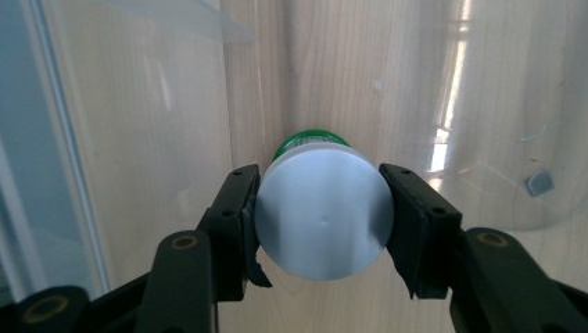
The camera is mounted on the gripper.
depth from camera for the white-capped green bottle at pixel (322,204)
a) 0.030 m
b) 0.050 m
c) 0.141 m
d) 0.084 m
d
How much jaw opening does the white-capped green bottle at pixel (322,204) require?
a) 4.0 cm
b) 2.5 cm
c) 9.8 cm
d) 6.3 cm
a
